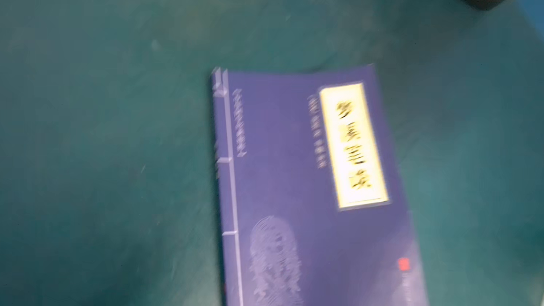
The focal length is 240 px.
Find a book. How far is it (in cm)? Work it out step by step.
Pixel: (322, 260)
Edges: (219, 205), (404, 193)
Size in the image = √((404 - 219)² + (205 - 193)²) = 185 px
Physical size ≈ 13.3 cm
Depth = focal length · physical size / size in the image = 240 · 13.3 / 185 = 17.3 cm
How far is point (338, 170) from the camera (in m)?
0.178
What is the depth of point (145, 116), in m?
0.160
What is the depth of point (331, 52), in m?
0.222
